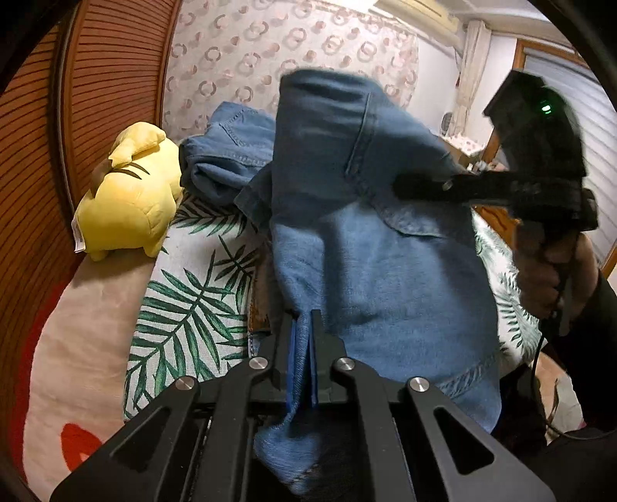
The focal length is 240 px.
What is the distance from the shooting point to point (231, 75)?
1397mm

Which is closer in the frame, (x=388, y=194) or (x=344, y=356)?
(x=344, y=356)

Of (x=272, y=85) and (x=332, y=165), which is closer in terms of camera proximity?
(x=332, y=165)

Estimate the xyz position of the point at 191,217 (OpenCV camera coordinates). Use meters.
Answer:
(-0.107, -0.041, 0.210)

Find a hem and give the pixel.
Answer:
[463, 382]

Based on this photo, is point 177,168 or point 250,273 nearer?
point 250,273

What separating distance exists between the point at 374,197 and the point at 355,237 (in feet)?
0.127

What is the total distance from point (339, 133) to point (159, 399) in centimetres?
16.5

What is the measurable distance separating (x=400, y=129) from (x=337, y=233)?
9.1 cm

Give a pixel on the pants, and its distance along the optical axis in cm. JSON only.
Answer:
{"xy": [386, 270], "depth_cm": 13.4}

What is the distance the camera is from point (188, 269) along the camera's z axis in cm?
16.5

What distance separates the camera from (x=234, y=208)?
0.235 metres

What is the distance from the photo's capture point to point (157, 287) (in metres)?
0.143

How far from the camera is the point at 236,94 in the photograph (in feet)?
4.985

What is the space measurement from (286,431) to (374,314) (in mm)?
72

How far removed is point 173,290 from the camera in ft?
0.483

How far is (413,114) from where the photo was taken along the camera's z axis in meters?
1.802

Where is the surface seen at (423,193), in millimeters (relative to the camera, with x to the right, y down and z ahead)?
(90, -50, 158)

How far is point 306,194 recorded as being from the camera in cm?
15.0

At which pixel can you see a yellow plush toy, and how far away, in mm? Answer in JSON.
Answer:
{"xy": [127, 197], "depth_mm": 325}
